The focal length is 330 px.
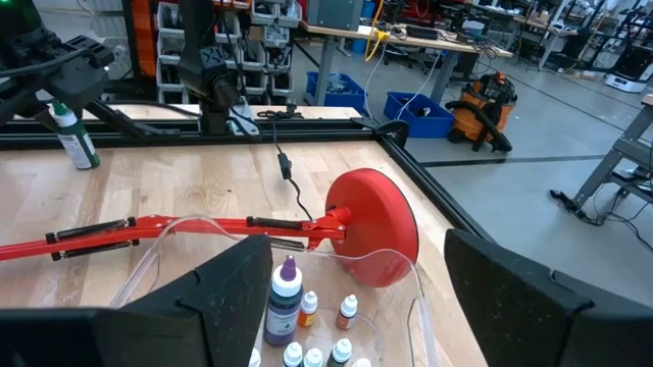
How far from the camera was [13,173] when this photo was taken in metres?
0.49

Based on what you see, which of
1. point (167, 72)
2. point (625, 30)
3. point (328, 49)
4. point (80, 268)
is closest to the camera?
point (80, 268)

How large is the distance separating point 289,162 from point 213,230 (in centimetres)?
22.4

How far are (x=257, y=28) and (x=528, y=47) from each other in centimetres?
573.3

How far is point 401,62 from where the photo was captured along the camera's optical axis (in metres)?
5.12

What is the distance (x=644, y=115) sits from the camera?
2.12 metres

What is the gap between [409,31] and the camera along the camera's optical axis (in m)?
2.76

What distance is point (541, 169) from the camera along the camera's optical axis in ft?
9.69

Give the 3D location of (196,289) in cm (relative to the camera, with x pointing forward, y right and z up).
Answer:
(6.4, -2.6, -2.0)

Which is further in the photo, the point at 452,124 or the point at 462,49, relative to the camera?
the point at 452,124

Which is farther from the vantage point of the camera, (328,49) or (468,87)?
(468,87)

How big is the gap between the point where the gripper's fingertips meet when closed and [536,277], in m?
0.05

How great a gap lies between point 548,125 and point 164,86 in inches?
162.75

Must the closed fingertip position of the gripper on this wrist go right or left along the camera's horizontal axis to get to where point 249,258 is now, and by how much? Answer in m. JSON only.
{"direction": "left", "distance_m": 0.030}

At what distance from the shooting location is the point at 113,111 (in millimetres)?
570

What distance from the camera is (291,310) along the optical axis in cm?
31.6

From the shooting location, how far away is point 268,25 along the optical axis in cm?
217.5

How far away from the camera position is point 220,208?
513 millimetres

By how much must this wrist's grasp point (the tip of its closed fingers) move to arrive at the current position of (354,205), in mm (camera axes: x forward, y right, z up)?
(293, 23, -6)

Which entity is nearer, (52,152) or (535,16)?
(52,152)

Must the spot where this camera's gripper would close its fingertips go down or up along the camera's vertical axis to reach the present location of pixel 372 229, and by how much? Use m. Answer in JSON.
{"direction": "down", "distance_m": 0.034}

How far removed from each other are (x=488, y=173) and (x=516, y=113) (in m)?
1.86

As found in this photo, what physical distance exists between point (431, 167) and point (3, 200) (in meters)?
2.54

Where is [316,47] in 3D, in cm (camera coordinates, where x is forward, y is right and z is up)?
(473.9, -15.3, 199.9)

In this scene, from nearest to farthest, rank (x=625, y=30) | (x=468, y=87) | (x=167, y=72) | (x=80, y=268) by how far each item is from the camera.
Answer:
(x=80, y=268)
(x=167, y=72)
(x=468, y=87)
(x=625, y=30)

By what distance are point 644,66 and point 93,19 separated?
24.738 ft

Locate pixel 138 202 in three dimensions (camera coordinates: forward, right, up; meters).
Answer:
(0.492, -0.285, -0.026)
